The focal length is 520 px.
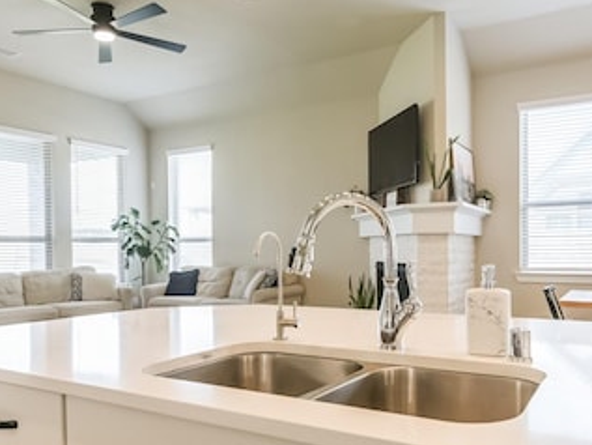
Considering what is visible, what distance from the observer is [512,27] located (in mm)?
4823

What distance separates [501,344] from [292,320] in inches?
22.2

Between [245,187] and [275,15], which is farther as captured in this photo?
[245,187]

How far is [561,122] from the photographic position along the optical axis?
16.5 feet

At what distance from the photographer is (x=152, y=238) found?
7913 millimetres

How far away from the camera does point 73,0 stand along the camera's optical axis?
4.68m

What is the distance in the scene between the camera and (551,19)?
4649mm

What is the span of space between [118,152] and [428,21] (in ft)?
16.1

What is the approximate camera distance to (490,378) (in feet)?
3.48

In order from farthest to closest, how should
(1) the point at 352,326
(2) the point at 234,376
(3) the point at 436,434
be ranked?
1. (1) the point at 352,326
2. (2) the point at 234,376
3. (3) the point at 436,434

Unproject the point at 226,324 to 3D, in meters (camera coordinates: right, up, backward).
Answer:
(-0.22, -0.33, -1.72)

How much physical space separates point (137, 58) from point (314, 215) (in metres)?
5.40

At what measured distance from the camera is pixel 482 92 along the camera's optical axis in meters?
5.41

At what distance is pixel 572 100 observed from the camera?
4.96 meters

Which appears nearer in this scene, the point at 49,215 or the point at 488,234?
the point at 488,234

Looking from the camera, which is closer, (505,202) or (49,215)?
(505,202)

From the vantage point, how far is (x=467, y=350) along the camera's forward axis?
1159 mm

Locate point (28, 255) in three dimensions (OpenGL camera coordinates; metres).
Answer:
(-3.20, -0.42, -6.76)

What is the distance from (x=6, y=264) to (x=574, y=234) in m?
6.34

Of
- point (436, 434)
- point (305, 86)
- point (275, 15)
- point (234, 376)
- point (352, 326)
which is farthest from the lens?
point (305, 86)

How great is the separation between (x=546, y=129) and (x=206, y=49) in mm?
3603

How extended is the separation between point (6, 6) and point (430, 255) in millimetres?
4195

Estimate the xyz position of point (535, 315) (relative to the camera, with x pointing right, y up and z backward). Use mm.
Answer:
(2408, -930, -4984)
